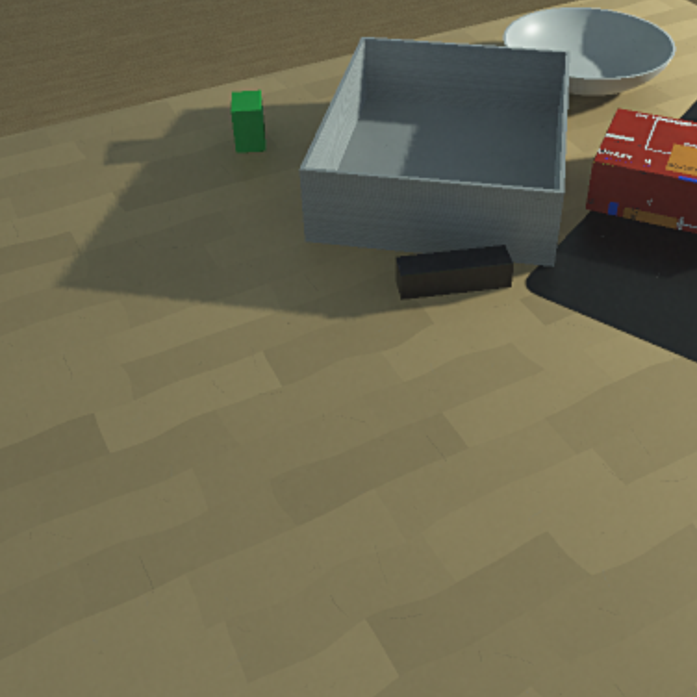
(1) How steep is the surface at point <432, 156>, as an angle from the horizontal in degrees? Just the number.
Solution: 0
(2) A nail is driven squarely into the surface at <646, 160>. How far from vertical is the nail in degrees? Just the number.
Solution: 1
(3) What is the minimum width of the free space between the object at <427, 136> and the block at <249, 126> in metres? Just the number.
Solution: 0.078
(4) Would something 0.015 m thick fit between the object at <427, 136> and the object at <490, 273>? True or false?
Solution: false
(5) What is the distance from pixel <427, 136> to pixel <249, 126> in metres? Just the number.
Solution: 0.184
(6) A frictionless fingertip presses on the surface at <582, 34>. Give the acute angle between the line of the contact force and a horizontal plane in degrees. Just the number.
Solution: 49
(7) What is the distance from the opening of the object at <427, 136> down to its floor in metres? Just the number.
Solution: 0.072
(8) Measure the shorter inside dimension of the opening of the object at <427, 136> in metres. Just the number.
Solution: 0.213
